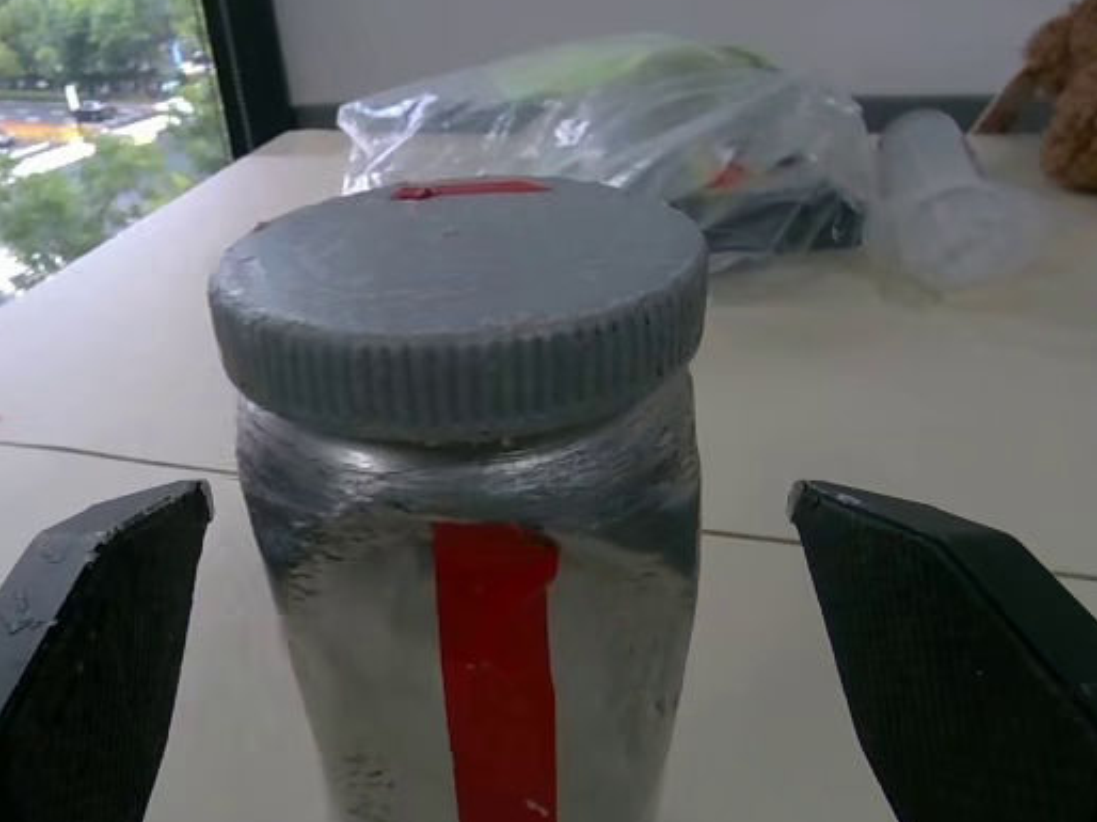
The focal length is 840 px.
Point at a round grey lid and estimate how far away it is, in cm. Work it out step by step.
Pixel: (459, 310)
Opposite edges: (212, 310), (703, 310)
Apparent span = 703 - 212 = 491 px
Actual span: about 4.0 cm
Depth = focal length * actual span / apparent span = 840 * 4.0 / 491 = 6.8 cm
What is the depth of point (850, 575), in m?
0.086
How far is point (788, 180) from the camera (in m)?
0.346
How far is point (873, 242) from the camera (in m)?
0.345
